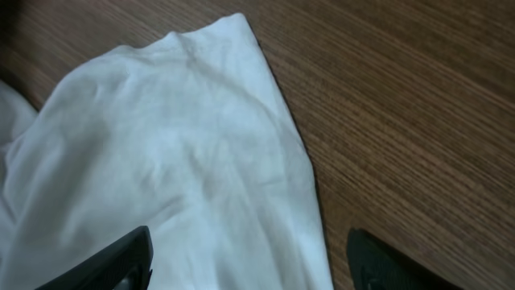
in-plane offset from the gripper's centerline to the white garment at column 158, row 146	Left 5.7 centimetres; up 0.7 centimetres.
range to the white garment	15.2 centimetres.
